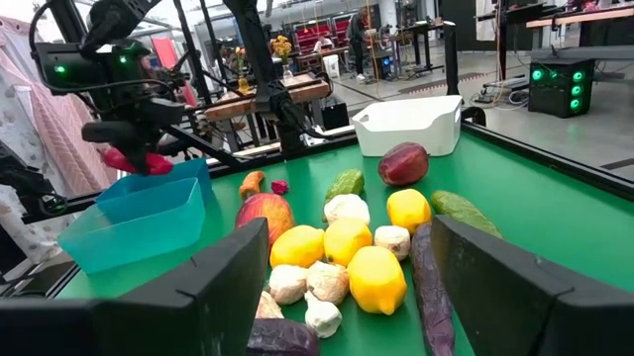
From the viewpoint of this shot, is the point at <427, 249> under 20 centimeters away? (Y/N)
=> N.
